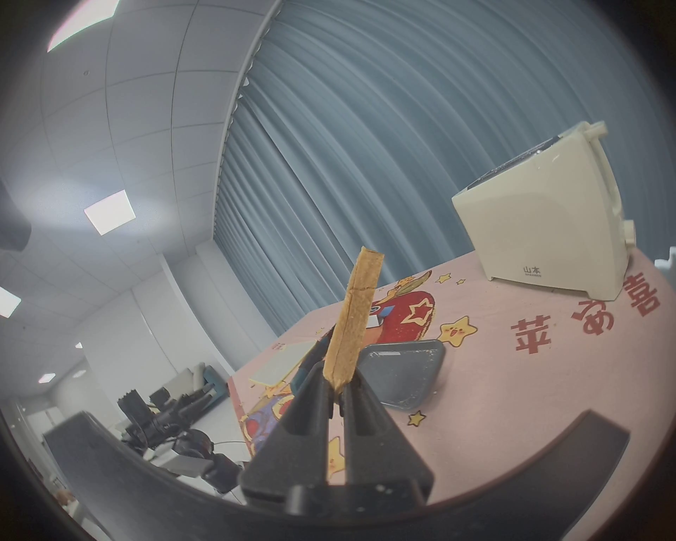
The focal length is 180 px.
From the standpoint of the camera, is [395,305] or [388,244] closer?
[395,305]

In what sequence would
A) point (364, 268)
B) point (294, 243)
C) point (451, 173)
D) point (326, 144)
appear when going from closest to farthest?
point (364, 268)
point (451, 173)
point (326, 144)
point (294, 243)

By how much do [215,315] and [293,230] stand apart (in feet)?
9.643

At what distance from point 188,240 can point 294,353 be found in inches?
148.11

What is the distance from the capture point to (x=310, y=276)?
5.911ft

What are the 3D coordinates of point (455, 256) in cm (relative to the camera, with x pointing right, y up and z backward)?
(63.9, 7.3, -88.2)

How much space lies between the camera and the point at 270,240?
6.531ft

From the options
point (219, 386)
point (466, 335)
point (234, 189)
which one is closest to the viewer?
point (466, 335)

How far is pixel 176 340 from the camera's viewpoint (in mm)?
2646

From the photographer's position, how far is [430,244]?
37.47 inches

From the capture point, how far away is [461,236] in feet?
2.703

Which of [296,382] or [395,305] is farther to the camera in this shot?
[395,305]

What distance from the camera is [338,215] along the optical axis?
122.5cm

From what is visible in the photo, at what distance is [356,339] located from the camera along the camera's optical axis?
7.9cm

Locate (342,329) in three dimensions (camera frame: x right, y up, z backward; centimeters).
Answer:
(0.2, -2.7, -8.0)

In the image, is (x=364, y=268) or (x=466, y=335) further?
(x=466, y=335)

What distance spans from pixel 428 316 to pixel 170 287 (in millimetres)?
4338

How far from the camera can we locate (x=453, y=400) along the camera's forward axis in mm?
139

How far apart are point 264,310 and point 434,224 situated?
3.249 meters

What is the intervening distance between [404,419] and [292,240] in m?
1.703

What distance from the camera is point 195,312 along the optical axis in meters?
3.019

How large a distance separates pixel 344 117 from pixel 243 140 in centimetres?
123.8

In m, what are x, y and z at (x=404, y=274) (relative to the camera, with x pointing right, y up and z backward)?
(0.431, -0.029, -1.135)
